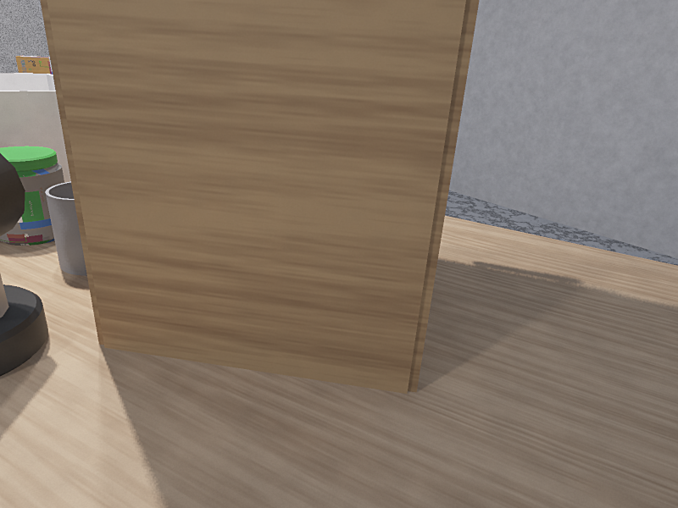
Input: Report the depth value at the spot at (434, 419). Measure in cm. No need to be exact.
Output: 36 cm.
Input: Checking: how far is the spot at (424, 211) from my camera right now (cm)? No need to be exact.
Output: 32 cm.
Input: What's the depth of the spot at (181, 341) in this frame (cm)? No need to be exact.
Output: 40 cm.
